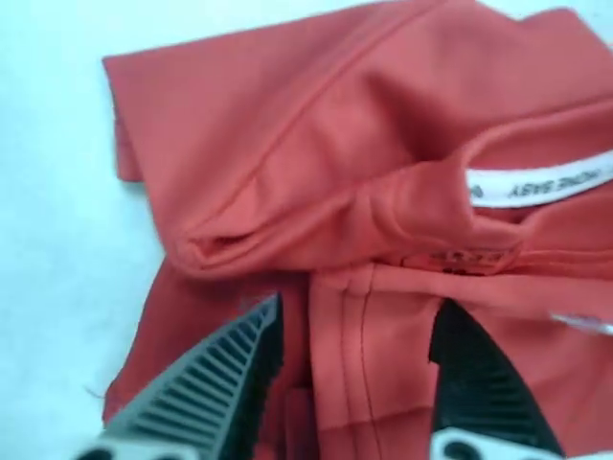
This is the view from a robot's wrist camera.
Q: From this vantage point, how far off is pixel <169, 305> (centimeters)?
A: 14.9 centimeters
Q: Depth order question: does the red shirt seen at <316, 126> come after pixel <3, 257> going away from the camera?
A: No
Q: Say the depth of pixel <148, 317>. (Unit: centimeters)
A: 15.4 centimeters
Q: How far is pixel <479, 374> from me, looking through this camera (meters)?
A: 0.093 meters
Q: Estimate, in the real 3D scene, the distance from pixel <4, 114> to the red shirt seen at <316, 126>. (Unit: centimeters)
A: 10.1 centimeters
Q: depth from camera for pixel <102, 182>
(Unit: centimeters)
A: 14.2 centimeters
